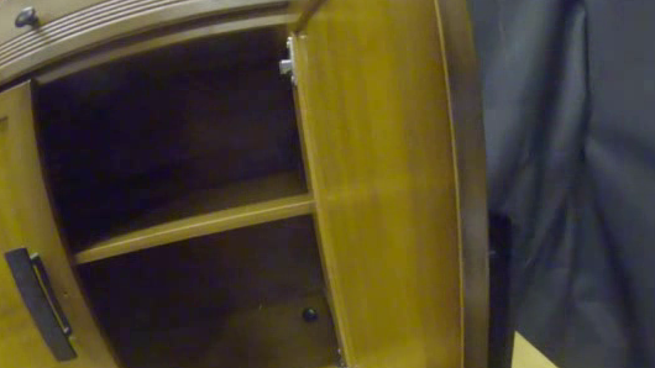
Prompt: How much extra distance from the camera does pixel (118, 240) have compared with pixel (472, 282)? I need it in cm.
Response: about 26.3 cm

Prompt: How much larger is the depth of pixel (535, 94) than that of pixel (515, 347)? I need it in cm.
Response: about 21.3 cm

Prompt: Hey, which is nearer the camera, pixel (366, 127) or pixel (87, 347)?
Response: pixel (366, 127)

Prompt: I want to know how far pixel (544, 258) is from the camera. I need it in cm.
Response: about 85.7 cm

